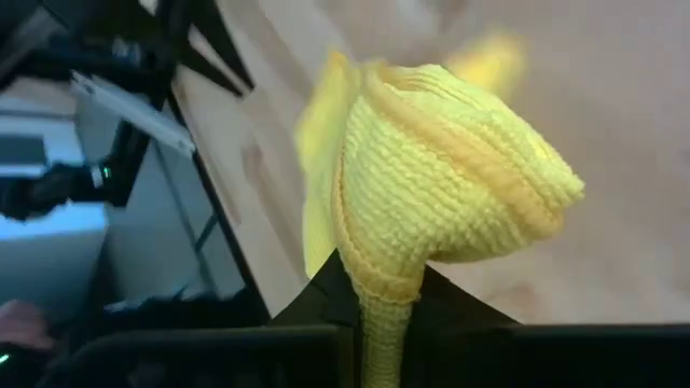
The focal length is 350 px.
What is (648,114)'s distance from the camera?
0.496 ft

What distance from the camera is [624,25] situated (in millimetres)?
155

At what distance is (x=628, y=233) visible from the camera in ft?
0.521

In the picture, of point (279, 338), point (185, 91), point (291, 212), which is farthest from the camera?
point (185, 91)

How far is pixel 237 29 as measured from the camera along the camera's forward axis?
1.181 feet

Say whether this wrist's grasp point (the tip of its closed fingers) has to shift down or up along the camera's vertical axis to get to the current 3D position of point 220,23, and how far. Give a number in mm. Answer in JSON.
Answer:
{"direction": "up", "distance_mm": 102}

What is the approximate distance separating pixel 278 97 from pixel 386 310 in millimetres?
281

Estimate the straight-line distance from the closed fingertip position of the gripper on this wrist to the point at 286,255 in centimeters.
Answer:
23.1

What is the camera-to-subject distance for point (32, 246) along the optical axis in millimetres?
3085

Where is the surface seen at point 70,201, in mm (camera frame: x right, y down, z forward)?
(-435, 10, 552)

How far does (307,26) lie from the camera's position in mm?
290

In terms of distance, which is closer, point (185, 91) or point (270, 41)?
point (270, 41)

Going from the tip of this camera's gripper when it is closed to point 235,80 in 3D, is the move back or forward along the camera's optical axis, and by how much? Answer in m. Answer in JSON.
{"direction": "forward", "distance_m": 0.075}

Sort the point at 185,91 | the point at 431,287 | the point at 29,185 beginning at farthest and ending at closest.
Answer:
the point at 29,185 > the point at 185,91 > the point at 431,287

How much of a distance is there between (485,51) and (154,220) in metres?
2.716

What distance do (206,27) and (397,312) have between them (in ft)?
0.533

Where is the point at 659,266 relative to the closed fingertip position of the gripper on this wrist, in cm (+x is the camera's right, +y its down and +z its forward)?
(12.9, 1.3, 4.3)

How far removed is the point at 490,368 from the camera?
0.044 meters

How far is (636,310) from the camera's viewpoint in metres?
0.158

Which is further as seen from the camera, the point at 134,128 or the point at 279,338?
the point at 134,128

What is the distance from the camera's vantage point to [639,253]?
0.513ft

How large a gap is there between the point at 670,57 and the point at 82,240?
13.632 feet

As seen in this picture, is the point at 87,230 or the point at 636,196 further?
the point at 87,230

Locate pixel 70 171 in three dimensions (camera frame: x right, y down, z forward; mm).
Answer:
(-428, -35, 543)

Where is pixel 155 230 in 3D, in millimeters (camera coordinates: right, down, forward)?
(-1341, 255, 2482)

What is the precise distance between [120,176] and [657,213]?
670 mm

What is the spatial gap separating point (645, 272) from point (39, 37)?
29.2 centimetres
